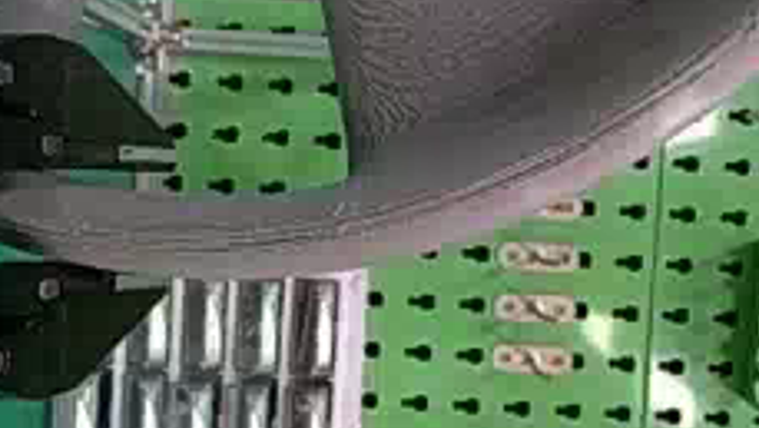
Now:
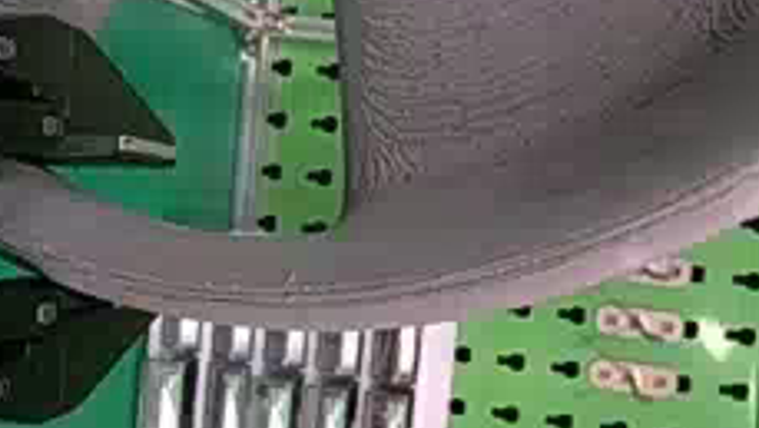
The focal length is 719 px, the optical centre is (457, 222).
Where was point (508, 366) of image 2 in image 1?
[415, 357]
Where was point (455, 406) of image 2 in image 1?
[367, 400]
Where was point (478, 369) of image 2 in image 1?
[388, 363]
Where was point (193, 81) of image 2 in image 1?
hidden
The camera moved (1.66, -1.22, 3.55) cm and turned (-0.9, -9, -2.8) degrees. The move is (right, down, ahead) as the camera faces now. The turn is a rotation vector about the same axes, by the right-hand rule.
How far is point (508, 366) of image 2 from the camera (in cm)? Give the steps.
In image 1: (415, 357)
Lens distortion: small
Without the rotation = (415, 357) rotated by (0.9, 9, 2.8) degrees = (522, 346)
Shift in y = 346 − 366 = -20 px
Pixels from centre = 346 − 222 = 124 px
Depth = (focal length × move down − pixels from centre × move ahead) / shift = (719 × (-1.22) − 124 × 3.55) / (-20) = (-877.18 − 440.2) / (-20) = -1317.38 / (-20) = 65.9 cm
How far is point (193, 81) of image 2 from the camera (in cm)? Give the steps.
In image 1: hidden, so can't triangulate
Depth by eye ≈ 58.1 cm
